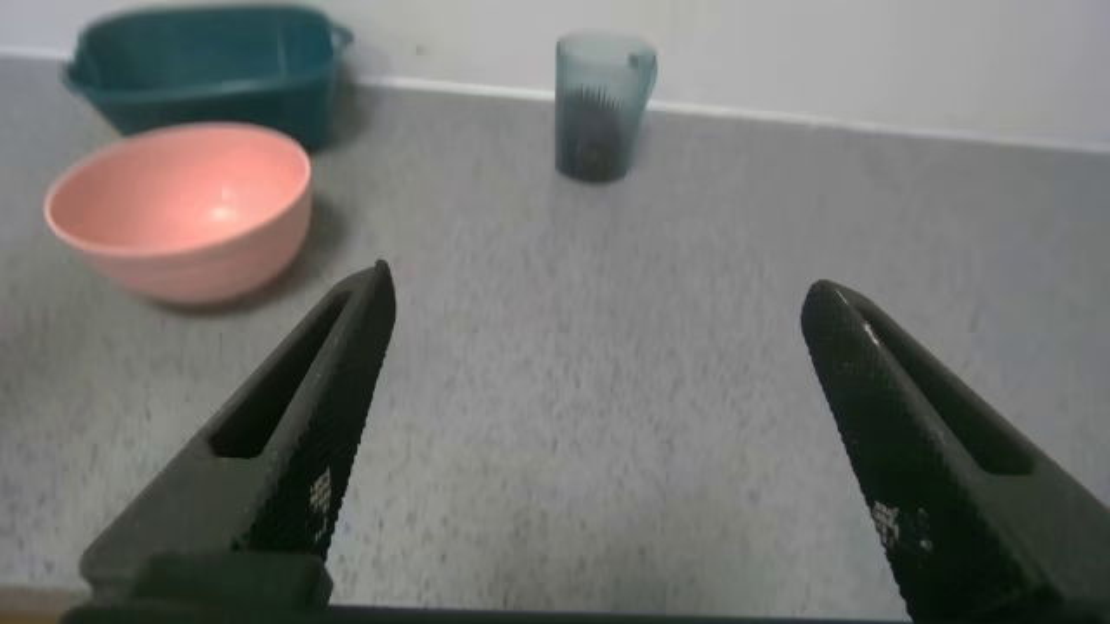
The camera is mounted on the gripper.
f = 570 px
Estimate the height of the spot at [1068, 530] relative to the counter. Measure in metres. ~0.206 m
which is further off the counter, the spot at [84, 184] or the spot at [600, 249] the spot at [84, 184]
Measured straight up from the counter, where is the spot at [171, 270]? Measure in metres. ~0.053 m
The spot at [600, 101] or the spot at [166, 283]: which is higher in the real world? the spot at [600, 101]
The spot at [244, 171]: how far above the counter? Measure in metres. ~0.045 m
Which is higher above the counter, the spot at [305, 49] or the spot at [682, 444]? the spot at [305, 49]
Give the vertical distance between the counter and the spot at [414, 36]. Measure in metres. ~0.058 m
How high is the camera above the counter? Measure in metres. ~0.268 m
